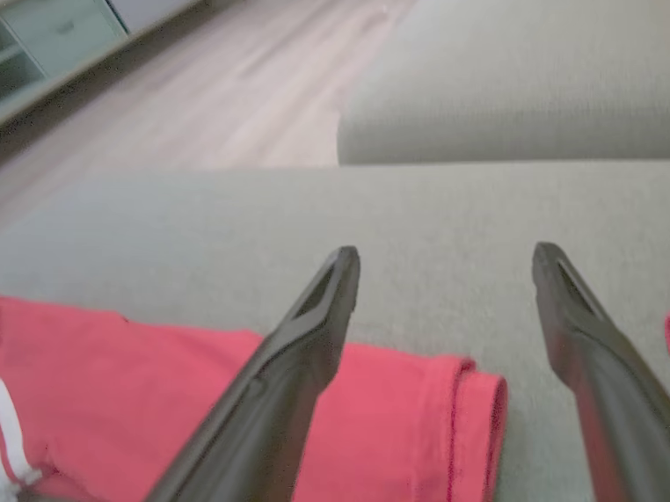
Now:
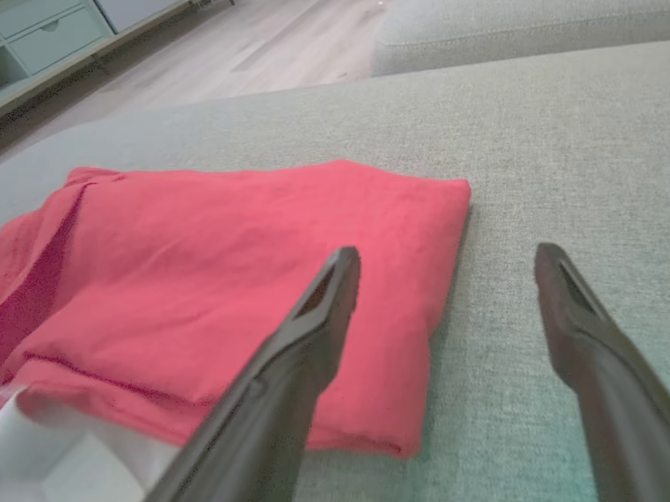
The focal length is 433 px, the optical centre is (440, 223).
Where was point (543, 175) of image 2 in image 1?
[391, 341]
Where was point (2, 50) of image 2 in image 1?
[19, 53]
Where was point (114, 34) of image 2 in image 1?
[127, 34]
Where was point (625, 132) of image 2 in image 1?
[464, 302]
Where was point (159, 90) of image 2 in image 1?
[168, 94]
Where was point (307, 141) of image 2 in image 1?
[240, 264]
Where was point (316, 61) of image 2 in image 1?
[316, 72]
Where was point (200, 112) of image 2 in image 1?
[171, 203]
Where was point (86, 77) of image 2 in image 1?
[101, 74]
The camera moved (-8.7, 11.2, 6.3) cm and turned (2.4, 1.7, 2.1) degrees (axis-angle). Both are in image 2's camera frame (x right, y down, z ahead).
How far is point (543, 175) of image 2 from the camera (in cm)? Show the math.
Same point in image 1: (391, 341)
Lens distortion: small
With the camera's turn undone = (391, 341) rotated by (-2.4, -1.7, -2.1) degrees = (382, 363)
Disparity in y = 363 - 175 = 188 px
Pixels from centre = 363 - 223 = 140 px
Depth = (focal length * move down - pixels from centre * move ahead) / disparity = (433 * 11.2 - 140 * 6.3) / 188 = (4849.6 - 882) / 188 = 3967.6 / 188 = 21.1 cm
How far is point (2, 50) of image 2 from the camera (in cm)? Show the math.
Same point in image 1: (19, 53)
Lens distortion: too large to triangulate
Depth by eye: about 161.2 cm
